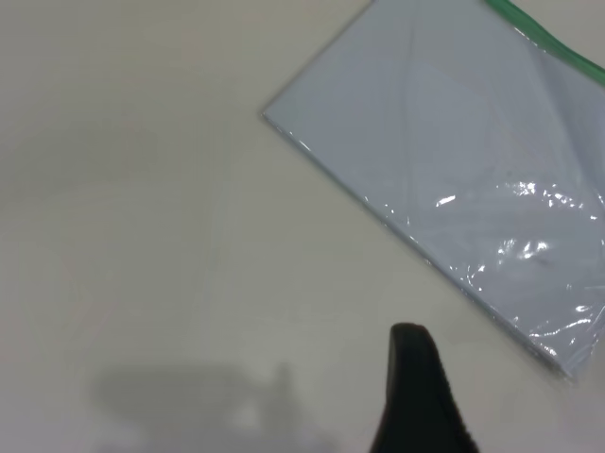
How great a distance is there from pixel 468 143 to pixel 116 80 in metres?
0.284

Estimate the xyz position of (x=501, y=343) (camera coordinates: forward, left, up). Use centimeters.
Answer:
(44.4, -14.6, -8.4)

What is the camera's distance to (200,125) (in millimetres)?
453

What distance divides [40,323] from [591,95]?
471mm

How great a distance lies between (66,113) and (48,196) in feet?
0.218

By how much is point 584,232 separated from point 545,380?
121 millimetres

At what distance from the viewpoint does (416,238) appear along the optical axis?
0.452m

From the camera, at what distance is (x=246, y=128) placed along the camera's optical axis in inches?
18.01

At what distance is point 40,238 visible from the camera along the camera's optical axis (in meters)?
0.414

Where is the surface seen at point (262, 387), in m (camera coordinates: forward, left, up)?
(0.411, 0.033, -0.109)

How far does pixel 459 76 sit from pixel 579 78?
0.344 feet

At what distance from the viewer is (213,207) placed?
438 millimetres

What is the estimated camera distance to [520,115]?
0.488 m

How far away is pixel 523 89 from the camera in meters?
0.494

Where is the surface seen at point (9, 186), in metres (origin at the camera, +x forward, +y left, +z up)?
(0.420, 0.215, 0.034)

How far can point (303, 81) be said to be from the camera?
472mm

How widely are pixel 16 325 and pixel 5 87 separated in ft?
0.589

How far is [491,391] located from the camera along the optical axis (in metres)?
0.434
